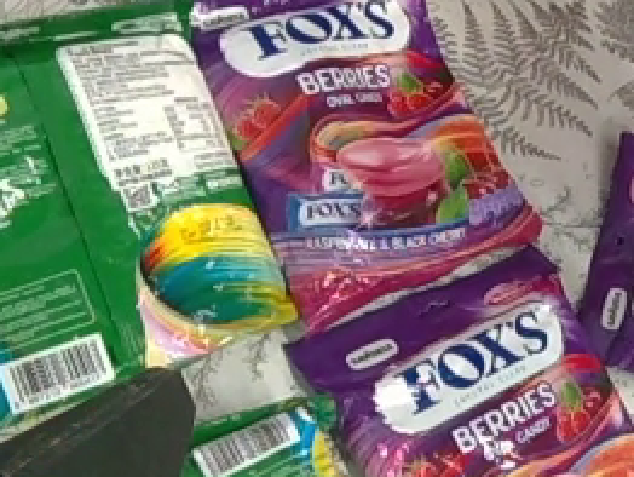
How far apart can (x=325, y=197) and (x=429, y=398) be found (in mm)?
96

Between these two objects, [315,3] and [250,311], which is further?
[315,3]

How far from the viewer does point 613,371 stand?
453 mm

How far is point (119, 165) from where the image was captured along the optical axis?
0.383 metres

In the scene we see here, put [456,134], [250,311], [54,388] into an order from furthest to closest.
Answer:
[456,134], [250,311], [54,388]

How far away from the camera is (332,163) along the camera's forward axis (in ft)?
1.350

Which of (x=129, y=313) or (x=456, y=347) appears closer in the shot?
(x=129, y=313)

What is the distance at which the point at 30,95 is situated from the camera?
1.250 feet

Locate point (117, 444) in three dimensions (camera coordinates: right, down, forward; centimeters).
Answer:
(-2.5, 2.7, 12.8)

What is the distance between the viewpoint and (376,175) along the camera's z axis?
0.418m

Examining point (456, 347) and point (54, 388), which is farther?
point (456, 347)

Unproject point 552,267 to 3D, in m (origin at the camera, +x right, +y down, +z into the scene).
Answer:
(0.114, 0.014, 0.443)

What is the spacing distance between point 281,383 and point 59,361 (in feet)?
0.292

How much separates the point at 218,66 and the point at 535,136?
0.170 metres

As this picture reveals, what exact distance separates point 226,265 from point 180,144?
52 millimetres

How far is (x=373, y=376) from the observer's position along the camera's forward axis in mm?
398

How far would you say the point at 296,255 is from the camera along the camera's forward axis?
401 millimetres

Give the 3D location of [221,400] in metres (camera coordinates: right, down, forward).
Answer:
(-0.037, 0.066, 0.391)

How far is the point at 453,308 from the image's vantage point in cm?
42.5

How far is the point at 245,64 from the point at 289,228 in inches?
3.06

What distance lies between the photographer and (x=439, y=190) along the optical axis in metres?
0.423

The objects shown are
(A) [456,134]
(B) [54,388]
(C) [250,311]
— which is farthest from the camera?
(A) [456,134]

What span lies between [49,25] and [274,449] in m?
0.190
